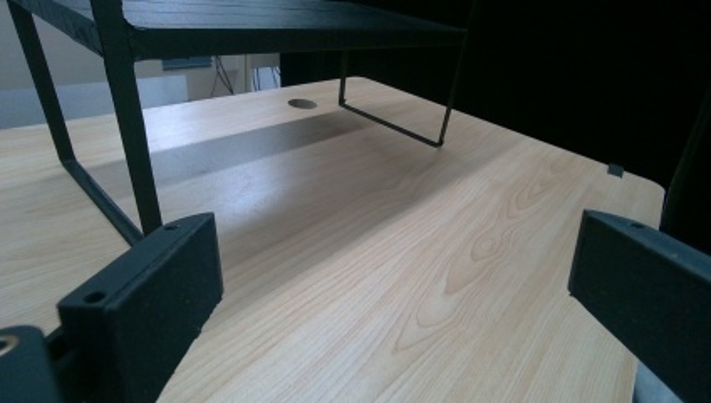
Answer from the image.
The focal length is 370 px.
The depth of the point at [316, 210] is 445 mm.
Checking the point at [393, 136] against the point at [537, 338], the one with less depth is the point at [537, 338].
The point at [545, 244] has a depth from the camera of 457 mm.
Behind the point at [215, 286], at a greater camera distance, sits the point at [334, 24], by 288 mm.
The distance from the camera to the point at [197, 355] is 261 mm.
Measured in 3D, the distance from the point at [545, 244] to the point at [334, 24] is 362 mm.
